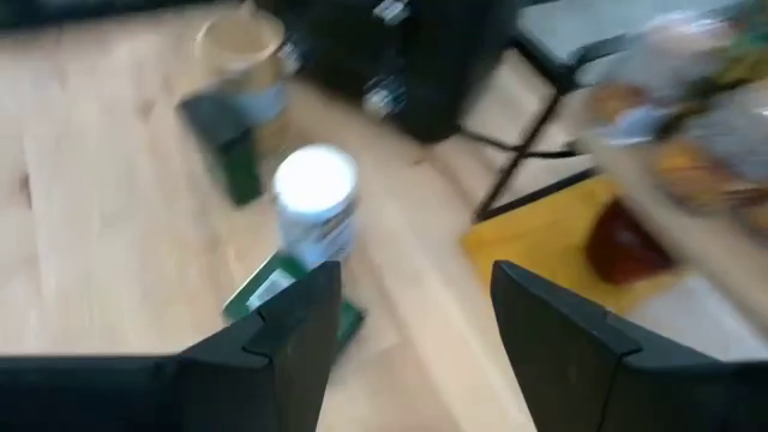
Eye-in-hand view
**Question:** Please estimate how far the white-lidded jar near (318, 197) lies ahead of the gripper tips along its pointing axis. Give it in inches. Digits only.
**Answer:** 4.6

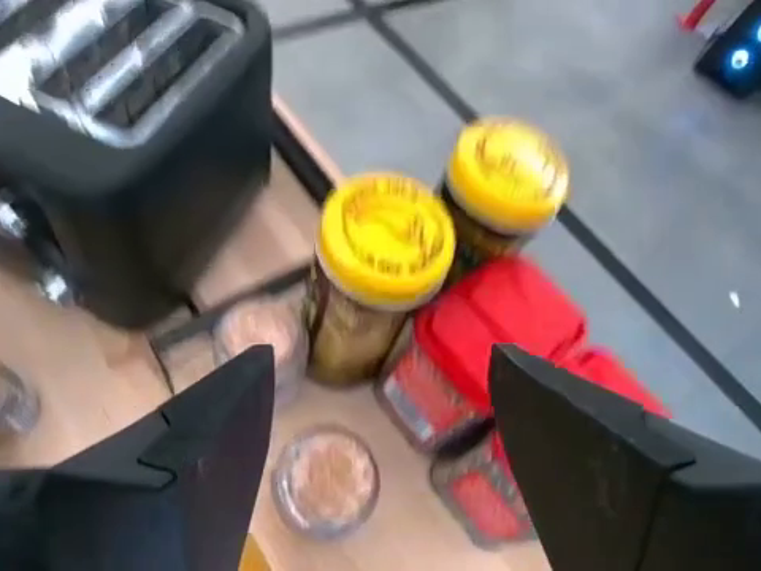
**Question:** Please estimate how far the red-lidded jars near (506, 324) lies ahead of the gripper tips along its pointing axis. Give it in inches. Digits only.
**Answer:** 3.4

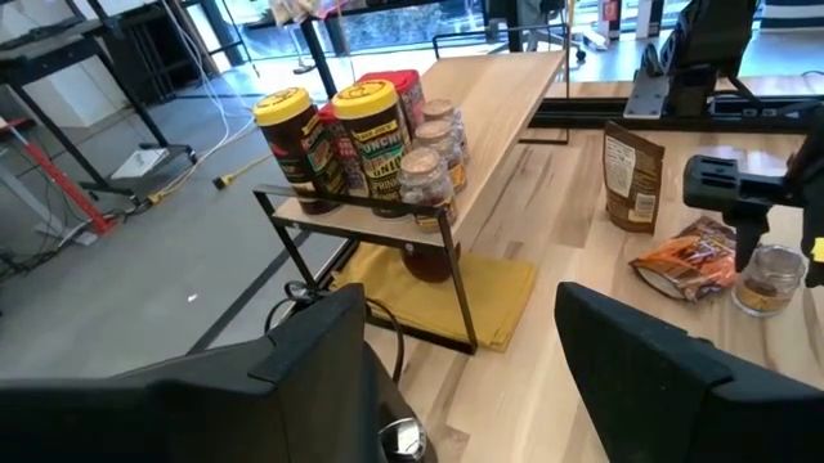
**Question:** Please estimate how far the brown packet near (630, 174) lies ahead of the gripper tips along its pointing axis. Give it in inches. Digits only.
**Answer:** 13.6

